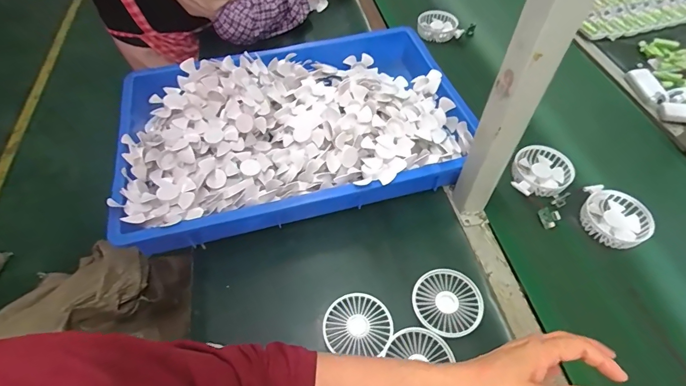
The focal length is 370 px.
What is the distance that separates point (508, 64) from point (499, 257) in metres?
0.272

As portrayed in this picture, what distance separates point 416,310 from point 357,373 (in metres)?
0.153

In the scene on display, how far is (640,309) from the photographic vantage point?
549 millimetres

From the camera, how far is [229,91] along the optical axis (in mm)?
641

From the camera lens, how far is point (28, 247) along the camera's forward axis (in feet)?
4.815

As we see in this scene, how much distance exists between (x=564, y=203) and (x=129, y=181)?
66.6 centimetres

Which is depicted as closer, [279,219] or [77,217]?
[279,219]

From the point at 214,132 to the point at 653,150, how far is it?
81.7 centimetres

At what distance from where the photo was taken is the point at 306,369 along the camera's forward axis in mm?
372

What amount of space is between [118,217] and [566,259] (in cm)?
66.2

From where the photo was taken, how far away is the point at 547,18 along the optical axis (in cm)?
34.2

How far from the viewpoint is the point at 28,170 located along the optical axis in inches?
63.89

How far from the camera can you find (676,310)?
0.538 meters

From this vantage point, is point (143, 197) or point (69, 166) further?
point (69, 166)

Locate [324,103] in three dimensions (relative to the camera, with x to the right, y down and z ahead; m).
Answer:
(-0.032, -0.155, 0.646)

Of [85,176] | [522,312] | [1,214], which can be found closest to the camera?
[522,312]

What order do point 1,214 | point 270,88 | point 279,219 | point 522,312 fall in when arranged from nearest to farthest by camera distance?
point 522,312 < point 279,219 < point 270,88 < point 1,214

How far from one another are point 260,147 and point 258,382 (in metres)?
0.389

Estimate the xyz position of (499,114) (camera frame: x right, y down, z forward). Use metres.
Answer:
(0.181, -0.091, 0.431)

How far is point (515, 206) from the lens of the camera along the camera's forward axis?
2.004 feet

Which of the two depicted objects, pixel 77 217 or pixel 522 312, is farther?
pixel 77 217

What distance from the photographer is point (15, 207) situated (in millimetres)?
1543

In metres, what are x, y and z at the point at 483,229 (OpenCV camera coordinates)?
(0.212, 0.056, 0.566)
